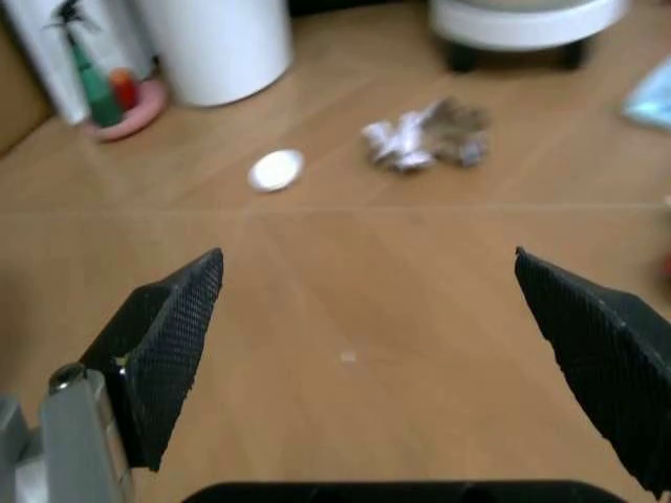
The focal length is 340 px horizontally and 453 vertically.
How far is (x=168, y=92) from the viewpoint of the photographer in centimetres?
100.3

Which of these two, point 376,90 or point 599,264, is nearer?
point 599,264

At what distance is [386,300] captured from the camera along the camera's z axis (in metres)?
0.468

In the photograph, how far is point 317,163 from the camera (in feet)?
2.228

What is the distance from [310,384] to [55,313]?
1.491 feet

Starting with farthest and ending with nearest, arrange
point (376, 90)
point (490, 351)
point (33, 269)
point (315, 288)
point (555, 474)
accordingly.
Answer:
point (376, 90)
point (33, 269)
point (315, 288)
point (490, 351)
point (555, 474)

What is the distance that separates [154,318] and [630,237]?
593 millimetres

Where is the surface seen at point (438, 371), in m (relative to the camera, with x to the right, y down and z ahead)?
(0.127, 0.102, 0.399)

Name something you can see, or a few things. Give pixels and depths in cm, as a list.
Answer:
- crumpled paper wad [426,135]: 60.7 cm
- white disc [277,169]: 67.2 cm

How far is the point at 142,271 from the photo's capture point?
578 millimetres

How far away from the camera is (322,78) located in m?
0.902

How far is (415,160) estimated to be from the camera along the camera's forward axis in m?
0.578

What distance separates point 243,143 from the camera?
774 mm

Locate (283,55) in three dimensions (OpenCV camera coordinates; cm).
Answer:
(-12.7, -40.1, 90.5)

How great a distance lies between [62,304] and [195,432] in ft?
1.139

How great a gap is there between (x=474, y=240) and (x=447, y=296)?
0.306 ft

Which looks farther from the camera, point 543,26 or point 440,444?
point 543,26

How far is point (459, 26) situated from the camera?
2.446 ft
